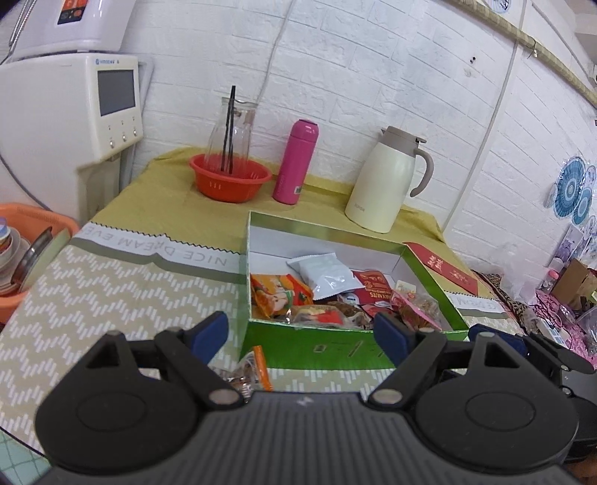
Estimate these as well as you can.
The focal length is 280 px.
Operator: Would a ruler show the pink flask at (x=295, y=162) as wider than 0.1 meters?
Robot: no
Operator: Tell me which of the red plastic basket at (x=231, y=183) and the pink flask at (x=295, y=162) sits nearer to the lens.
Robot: the red plastic basket
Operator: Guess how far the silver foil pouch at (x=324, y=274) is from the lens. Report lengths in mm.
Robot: 372 millimeters
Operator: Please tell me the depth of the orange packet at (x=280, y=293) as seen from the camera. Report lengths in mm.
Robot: 303 millimeters
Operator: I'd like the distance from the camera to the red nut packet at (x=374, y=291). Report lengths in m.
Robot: 0.418 meters
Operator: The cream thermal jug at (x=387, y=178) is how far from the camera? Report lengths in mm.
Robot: 628 millimeters
